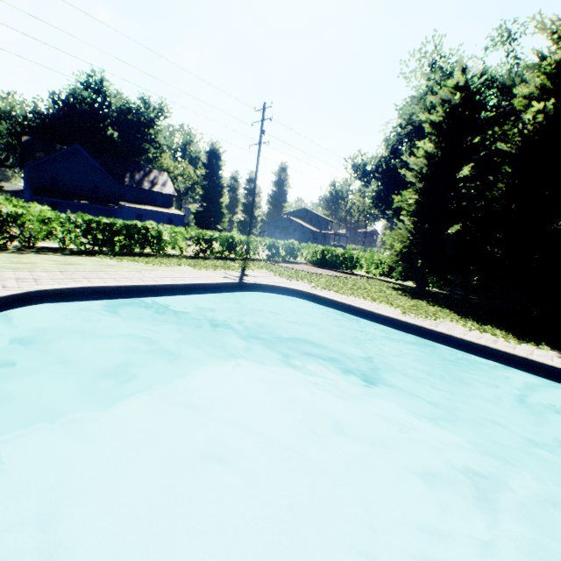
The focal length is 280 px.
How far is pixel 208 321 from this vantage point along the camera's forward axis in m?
11.0

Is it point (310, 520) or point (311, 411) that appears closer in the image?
point (310, 520)

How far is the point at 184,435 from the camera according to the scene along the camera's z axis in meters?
6.71

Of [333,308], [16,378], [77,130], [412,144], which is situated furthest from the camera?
[77,130]

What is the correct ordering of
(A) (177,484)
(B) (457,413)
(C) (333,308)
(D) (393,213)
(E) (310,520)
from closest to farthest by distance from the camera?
(E) (310,520) → (A) (177,484) → (B) (457,413) → (C) (333,308) → (D) (393,213)

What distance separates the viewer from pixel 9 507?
462cm

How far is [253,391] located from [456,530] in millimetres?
5743

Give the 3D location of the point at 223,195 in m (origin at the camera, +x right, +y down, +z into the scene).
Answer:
(-9.67, -14.39, 47.22)

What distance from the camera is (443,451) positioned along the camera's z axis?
7016mm

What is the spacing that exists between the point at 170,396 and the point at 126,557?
4352 mm

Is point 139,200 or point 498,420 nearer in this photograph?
point 498,420

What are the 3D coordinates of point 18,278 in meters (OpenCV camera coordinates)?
(-7.27, -0.06, 7.79)

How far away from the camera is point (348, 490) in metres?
5.59

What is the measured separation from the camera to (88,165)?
42.6 meters

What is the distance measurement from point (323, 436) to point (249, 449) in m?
1.96

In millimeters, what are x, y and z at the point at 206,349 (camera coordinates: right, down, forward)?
(-2956, 2746, 11195)

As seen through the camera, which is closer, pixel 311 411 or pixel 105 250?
pixel 311 411

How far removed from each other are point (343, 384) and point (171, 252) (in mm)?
13953

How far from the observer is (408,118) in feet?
89.3

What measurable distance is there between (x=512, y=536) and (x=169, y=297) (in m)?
10.0

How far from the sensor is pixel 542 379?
6797 mm

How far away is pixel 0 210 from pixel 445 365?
17.7 meters

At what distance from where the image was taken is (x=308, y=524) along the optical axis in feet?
15.8
